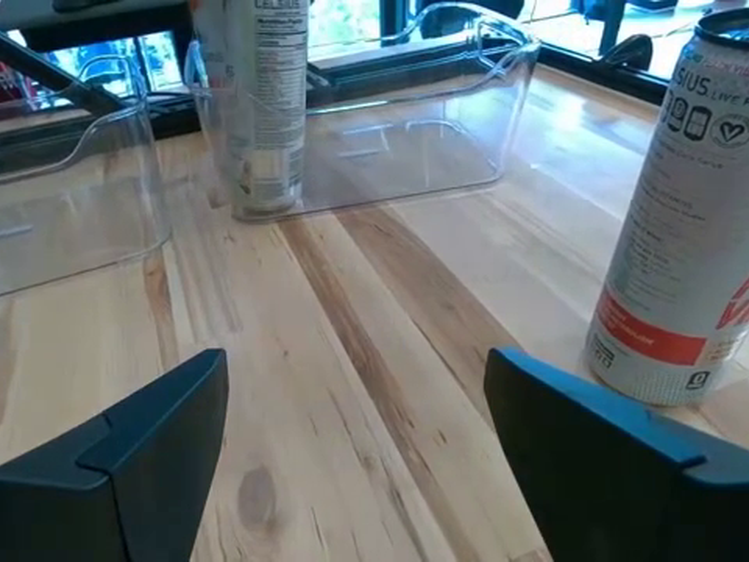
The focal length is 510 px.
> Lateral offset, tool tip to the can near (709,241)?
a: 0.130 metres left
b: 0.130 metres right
b
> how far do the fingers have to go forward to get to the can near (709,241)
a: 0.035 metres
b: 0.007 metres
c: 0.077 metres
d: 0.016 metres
c
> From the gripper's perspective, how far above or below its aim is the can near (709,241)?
0.006 metres up
